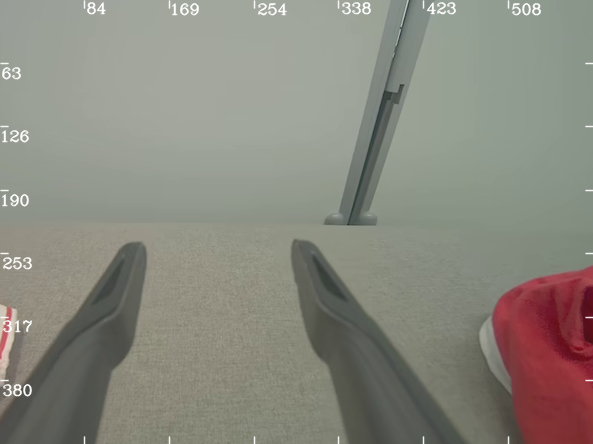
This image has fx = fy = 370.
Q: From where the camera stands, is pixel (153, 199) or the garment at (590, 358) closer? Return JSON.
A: {"estimate": "garment at (590, 358)"}
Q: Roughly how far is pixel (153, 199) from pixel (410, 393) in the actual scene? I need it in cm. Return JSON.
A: {"estimate_cm": 69}
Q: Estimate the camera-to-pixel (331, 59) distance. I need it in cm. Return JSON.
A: {"estimate_cm": 65}
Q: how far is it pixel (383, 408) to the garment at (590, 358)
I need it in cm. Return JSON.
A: {"estimate_cm": 23}
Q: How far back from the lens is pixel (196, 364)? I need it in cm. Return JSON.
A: {"estimate_cm": 25}
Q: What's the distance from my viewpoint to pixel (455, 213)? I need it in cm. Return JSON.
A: {"estimate_cm": 89}
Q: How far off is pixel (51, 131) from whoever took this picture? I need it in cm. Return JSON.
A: {"estimate_cm": 57}
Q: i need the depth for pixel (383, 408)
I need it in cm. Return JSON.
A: {"estimate_cm": 6}
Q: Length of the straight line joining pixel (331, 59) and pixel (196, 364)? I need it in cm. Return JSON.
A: {"estimate_cm": 57}
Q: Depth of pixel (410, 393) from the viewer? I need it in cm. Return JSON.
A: {"estimate_cm": 7}
